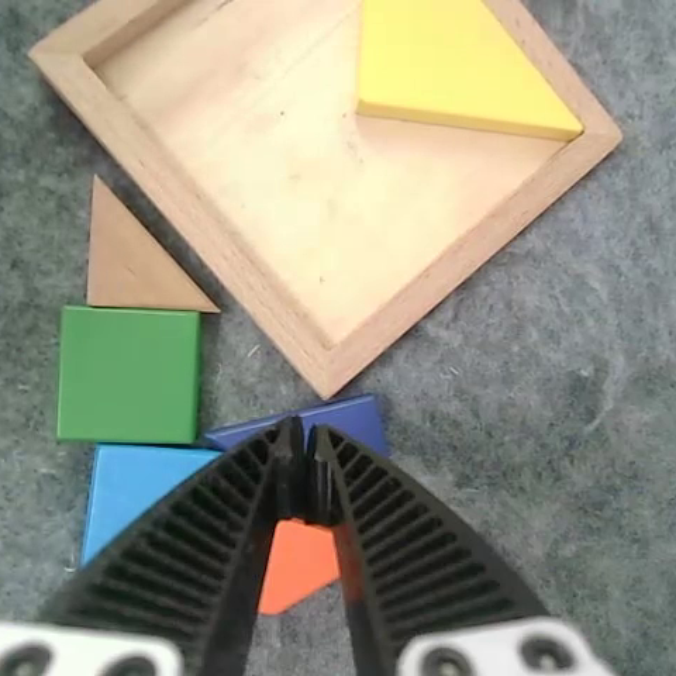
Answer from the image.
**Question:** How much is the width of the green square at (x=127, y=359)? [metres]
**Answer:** Approximately 0.037 metres.

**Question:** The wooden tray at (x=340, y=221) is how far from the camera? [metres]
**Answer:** Approximately 0.196 metres.

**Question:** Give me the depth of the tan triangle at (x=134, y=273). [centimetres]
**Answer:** Approximately 18.1 centimetres.

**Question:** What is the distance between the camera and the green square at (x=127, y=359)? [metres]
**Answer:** Approximately 0.178 metres.

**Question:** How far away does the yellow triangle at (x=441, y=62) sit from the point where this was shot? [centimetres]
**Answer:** Approximately 19.7 centimetres.

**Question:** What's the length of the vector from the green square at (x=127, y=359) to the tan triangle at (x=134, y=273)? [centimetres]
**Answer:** Approximately 2.4 centimetres.

